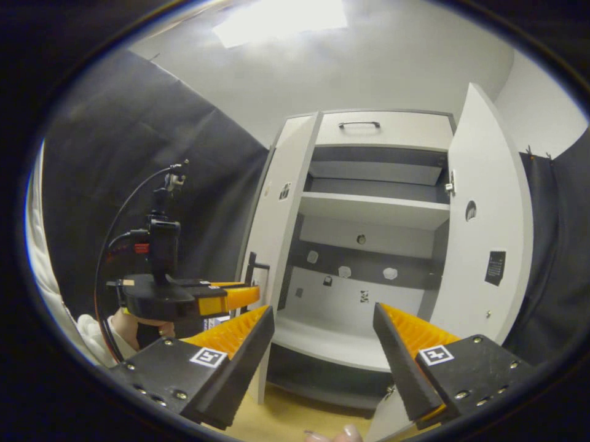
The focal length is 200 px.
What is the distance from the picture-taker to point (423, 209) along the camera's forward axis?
0.339 meters

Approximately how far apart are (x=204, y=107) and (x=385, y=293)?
4.197ft

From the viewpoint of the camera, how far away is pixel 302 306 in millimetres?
707

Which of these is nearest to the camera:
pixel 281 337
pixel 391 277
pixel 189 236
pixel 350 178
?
pixel 281 337

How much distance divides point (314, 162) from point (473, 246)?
0.555 meters

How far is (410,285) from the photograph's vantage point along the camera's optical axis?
20.99 inches

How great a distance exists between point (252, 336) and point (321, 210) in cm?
53.3

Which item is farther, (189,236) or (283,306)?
(189,236)

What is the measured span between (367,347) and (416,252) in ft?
1.256

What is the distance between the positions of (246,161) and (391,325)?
124.8 cm

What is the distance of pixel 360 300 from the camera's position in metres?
0.607

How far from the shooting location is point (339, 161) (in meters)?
0.572

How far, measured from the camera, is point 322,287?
69.1cm

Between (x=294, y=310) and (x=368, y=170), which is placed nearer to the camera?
(x=368, y=170)

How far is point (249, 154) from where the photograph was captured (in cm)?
118.6

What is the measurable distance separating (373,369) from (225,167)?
1.194 m

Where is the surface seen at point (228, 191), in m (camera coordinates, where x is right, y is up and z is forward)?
(-0.393, 0.196, 1.094)

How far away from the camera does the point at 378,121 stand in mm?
443

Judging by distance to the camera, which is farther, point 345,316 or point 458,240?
point 345,316

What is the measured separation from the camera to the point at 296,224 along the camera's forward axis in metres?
0.775

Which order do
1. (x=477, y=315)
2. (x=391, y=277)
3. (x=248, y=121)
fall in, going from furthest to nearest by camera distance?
(x=248, y=121) → (x=391, y=277) → (x=477, y=315)

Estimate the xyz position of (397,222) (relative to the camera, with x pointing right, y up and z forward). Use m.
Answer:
(0.312, -0.004, 0.540)

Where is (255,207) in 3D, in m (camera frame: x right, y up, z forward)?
(-0.109, 0.041, 0.528)
